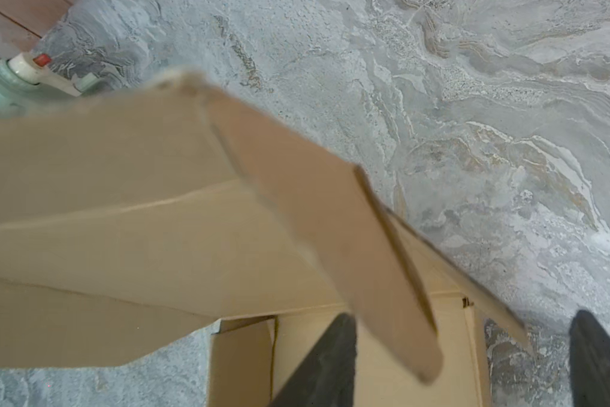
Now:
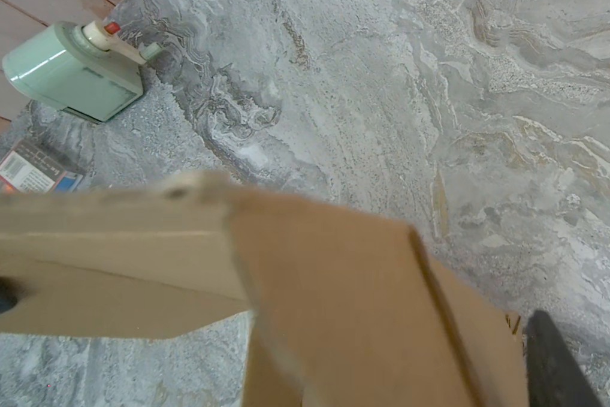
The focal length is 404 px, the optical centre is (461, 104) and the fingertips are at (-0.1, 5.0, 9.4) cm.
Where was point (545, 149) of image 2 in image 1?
[498, 150]
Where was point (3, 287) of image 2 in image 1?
out of view
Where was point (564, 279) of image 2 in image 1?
[522, 269]
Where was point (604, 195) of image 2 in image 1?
[554, 188]
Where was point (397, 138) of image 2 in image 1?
[355, 151]
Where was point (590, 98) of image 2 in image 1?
[536, 100]
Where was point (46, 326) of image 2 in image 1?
out of view
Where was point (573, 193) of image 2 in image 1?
[526, 189]
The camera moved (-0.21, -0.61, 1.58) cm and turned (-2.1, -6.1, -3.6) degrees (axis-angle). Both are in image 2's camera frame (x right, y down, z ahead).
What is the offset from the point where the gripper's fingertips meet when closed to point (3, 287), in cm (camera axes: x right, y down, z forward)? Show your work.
Same point in image 1: out of view, so can't triangulate
Depth by eye ≈ 13.9 cm
Right of the camera ≈ -15.8 cm
Down from the camera ≈ 6.0 cm
From the fingertips = (right, down, depth) - fingertips = (-15.8, 6.0, 13.9) - (-0.1, 5.0, 9.4) = (-15.7, 1.0, 4.5) cm
Would the fingertips close on that exact spot? no
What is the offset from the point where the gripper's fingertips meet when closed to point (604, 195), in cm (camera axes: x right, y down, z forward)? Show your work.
Same point in image 1: (554, 188)
Lens distortion: small
Without the rotation = (554, 188) rotated by (2.1, 6.1, 3.6) degrees = (595, 182)
Disparity in y = 182 - 195 = -13 px
Pixels from centre = 182 - 104 = 78 px
Depth = (focal length · move down - pixels from centre · move ahead) / disparity = (404 · (-0.61) - 78 · 1.58) / (-13) = (-246.44 - 123.24) / (-13) = -369.68 / (-13) = 28.4 cm
Right of the camera ≈ 10.2 cm
Down from the camera ≈ 6.1 cm
From the fingertips = (right, down, depth) - fingertips = (10.2, 6.1, 28.4) - (-0.1, 5.0, 9.4) = (10.3, 1.1, 19.0) cm
Would the fingertips close on that exact spot? no
